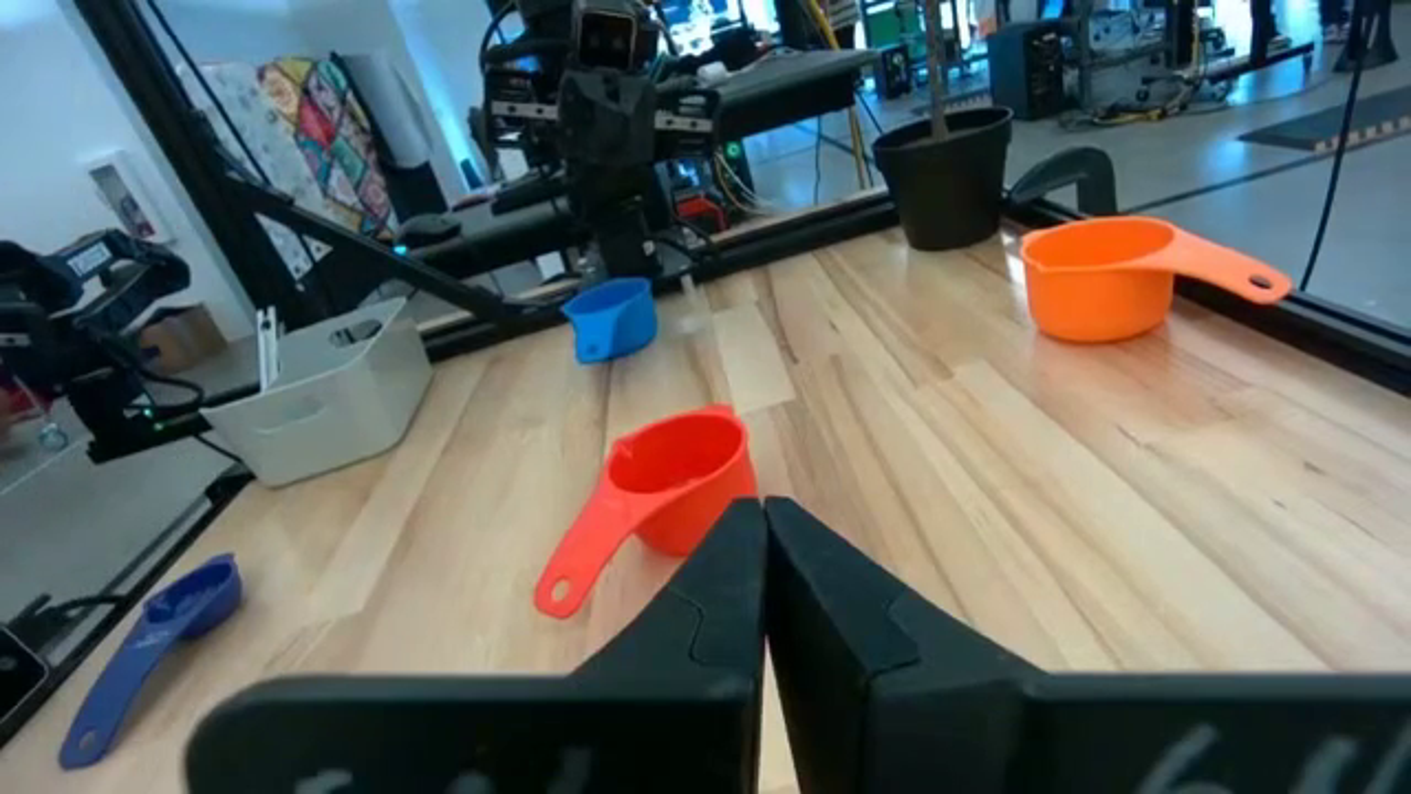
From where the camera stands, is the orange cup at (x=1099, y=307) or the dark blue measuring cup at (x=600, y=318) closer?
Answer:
orange cup
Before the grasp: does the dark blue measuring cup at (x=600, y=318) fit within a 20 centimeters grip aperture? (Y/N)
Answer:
Y
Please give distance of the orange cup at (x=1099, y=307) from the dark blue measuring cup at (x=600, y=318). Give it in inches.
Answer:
14.5
